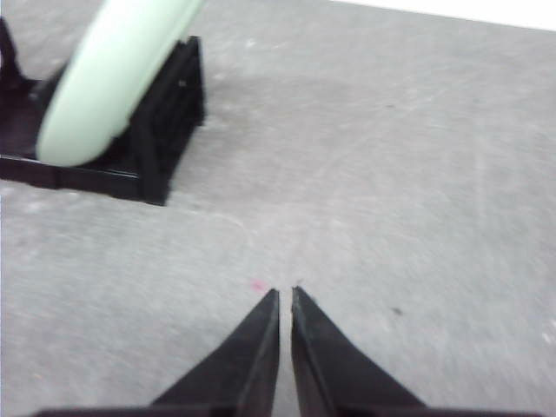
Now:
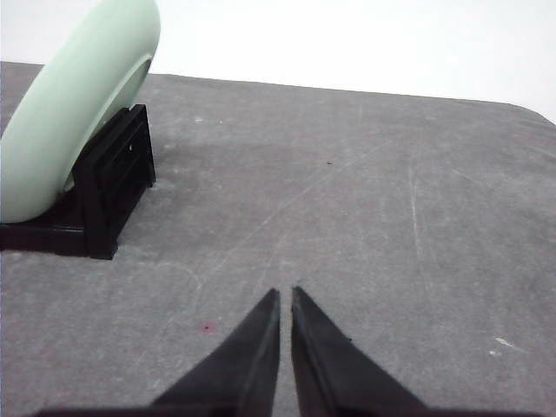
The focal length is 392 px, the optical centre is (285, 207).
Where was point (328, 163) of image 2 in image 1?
[390, 107]
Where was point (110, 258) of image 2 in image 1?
[164, 204]
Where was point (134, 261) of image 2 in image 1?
[187, 210]
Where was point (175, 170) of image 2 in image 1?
[226, 107]
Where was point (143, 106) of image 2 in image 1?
[196, 39]
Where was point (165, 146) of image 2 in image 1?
[215, 76]
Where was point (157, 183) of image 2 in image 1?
[208, 122]
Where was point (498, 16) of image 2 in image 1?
out of view
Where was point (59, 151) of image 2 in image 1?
[115, 104]
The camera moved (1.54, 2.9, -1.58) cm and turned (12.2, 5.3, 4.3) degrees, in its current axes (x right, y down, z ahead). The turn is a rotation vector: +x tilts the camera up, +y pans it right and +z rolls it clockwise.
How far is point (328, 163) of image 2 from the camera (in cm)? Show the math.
In image 1: (390, 107)
Lens distortion: small
Corrected for the turn = (390, 107) rotated by (-12.2, -5.3, -4.3) degrees = (345, 188)
Disparity in y = 188 − 163 = 25 px
Pixels from centre = 188 − 207 = -19 px
Depth = (focal length × move down − pixels from centre × move ahead) / disparity = (392 × 2.9 − (-19) × (-1.58)) / 25 = (1136.8 − 30.02) / 25 = 1106.78 / 25 = 44.3 cm
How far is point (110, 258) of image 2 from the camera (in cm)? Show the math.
In image 1: (164, 204)
Lens distortion: small
Corrected for the turn = (164, 204) rotated by (-12.2, -5.3, -4.3) degrees = (123, 301)
Disparity in y = 301 − 258 = 43 px
Pixels from centre = 301 − 207 = 94 px
Depth = (focal length × move down − pixels from centre × move ahead) / disparity = (392 × 2.9 − 94 × (-1.58)) / 43 = (1136.8 − (-148.52)) / 43 = 1285.32 / 43 = 29.9 cm
